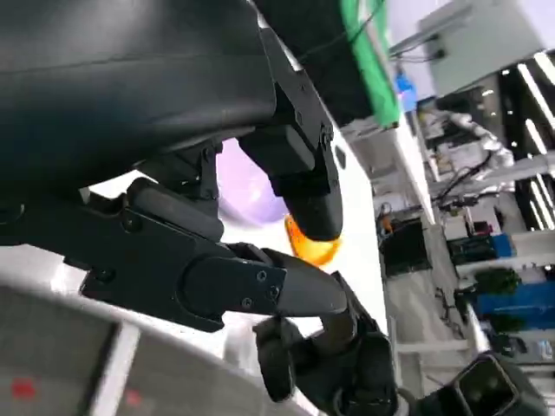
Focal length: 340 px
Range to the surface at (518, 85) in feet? 12.4 feet
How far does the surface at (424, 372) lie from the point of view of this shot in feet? 9.7 feet
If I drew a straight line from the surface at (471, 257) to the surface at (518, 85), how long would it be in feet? 7.0 feet
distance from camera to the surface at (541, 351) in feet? 12.6 feet
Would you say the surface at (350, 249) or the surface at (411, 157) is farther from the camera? the surface at (411, 157)
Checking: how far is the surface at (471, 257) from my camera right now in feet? 14.4 feet
